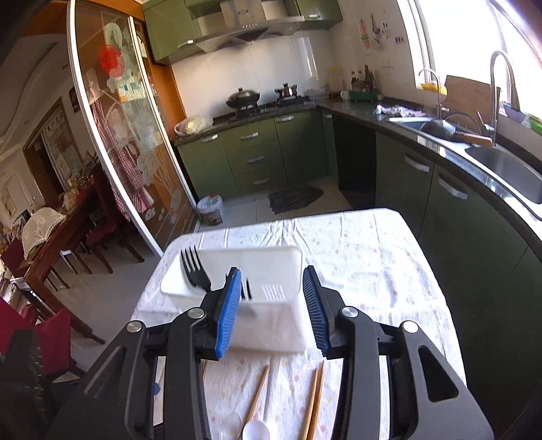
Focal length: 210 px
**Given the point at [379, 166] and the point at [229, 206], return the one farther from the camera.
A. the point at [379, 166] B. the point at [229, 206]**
B

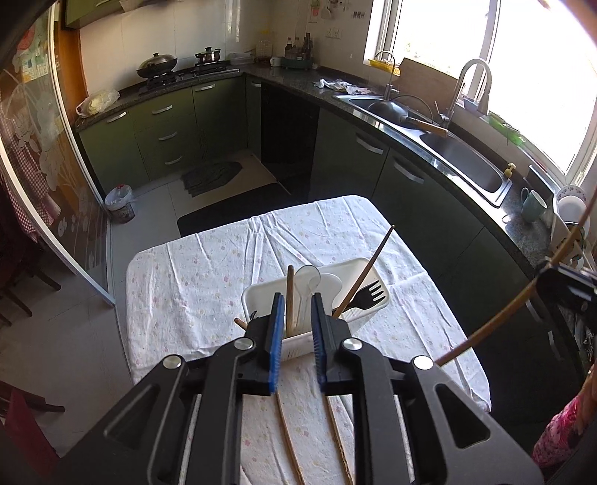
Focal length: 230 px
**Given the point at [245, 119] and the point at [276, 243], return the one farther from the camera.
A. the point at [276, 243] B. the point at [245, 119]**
B

